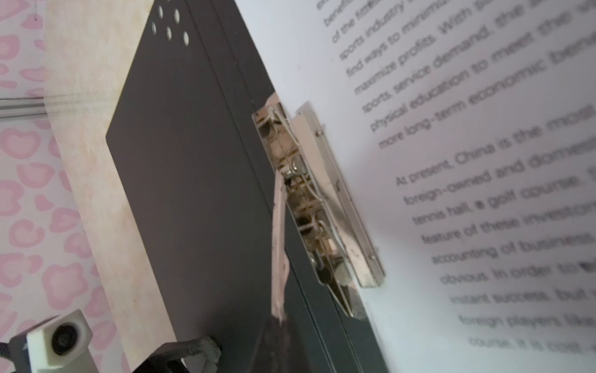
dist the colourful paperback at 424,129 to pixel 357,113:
Not in this picture
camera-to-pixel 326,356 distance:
6.0 inches
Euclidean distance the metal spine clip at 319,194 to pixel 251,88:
2.4 inches
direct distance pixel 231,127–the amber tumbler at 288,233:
No amber tumbler visible
